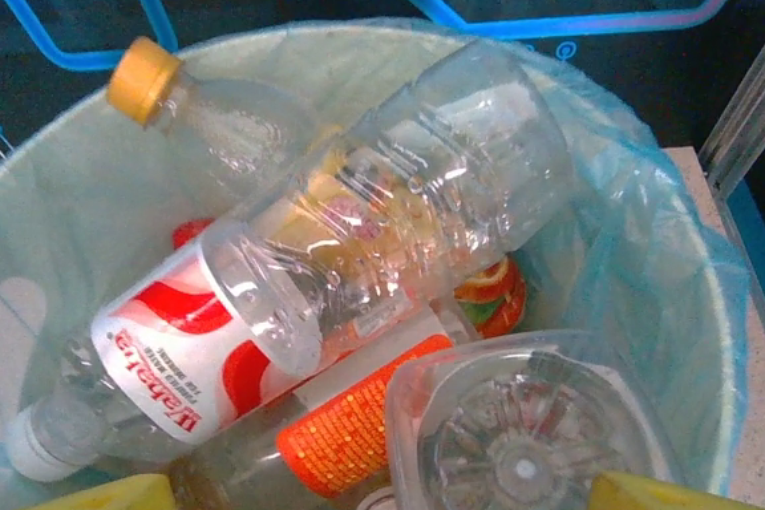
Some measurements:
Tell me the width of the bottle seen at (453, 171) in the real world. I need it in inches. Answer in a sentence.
It measures about 2.4 in.
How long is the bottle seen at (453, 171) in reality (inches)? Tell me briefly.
Looks like 9.2 in.
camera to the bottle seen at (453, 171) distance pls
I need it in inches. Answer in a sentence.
Its depth is about 6.7 in.
